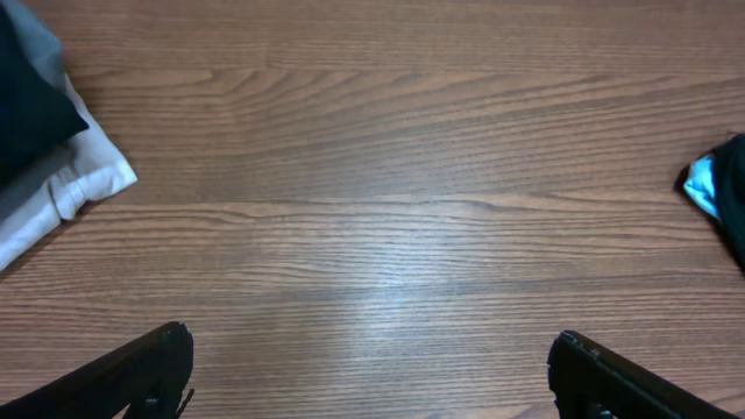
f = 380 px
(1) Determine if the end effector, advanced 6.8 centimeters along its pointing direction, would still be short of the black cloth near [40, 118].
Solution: Yes.
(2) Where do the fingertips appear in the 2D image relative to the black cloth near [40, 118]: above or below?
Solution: In the 2D image, the fingertips are below the black cloth near [40, 118].
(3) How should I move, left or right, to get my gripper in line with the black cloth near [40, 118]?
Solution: Left, judging by the image.
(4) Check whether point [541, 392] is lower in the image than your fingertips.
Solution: Yes.
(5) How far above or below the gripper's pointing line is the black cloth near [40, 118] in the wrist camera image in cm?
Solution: A correction of 2.7 centimeters up.
